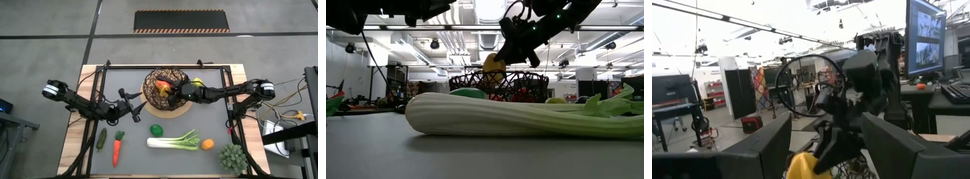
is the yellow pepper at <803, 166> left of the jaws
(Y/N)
Y

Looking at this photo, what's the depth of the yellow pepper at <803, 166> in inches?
about 10.0 inches

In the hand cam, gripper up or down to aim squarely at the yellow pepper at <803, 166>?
down

